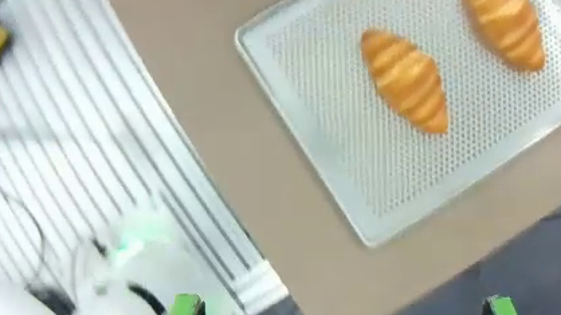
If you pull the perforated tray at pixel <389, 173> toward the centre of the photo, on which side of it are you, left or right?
Left
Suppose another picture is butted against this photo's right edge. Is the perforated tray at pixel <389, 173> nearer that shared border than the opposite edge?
Yes
